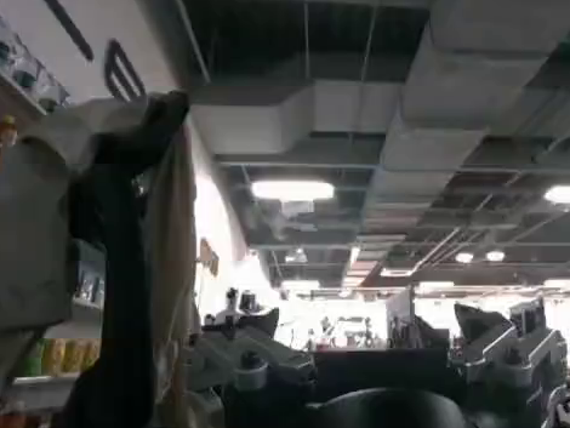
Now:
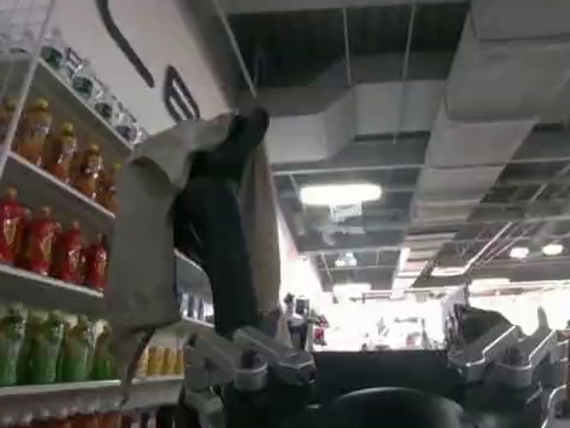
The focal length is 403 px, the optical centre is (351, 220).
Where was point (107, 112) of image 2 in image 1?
[28, 82]
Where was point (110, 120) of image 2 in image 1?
[32, 92]
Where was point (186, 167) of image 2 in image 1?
[88, 151]
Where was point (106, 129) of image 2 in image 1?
[25, 101]
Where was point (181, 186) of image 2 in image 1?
[79, 171]
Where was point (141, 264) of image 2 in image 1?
[23, 255]
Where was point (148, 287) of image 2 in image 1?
[30, 281]
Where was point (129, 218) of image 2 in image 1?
[9, 203]
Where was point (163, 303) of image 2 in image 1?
[46, 303]
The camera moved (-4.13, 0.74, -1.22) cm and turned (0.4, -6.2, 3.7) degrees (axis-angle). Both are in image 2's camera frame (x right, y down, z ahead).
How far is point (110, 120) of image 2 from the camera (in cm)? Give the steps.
Same point in image 1: (32, 92)
Lens distortion: small
Without the rotation = (32, 92) rotated by (-0.4, 6.2, -3.7) degrees = (91, 122)
Disparity in x = 91 - 110 = -19 px
Pixels from centre = 91 - 351 = -260 px
Depth = (focal length * move right - pixels from centre * move ahead) / disparity = (403 * (-4.13) - (-260) * (-1.22)) / (-19) = (-1664.39 - 317.2) / (-19) = -1981.59 / (-19) = 104.3 cm
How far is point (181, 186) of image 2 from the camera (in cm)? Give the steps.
Same point in image 1: (79, 171)
Lens distortion: small
Without the rotation = (79, 171) rotated by (-0.4, 6.2, -3.7) degrees = (136, 192)
Disparity in x = 136 - 181 = -45 px
Pixels from centre = 136 - 351 = -215 px
Depth = (focal length * move right - pixels from centre * move ahead) / disparity = (403 * (-4.13) - (-215) * (-1.22)) / (-45) = (-1664.39 - 262.3) / (-45) = -1926.69 / (-45) = 42.8 cm
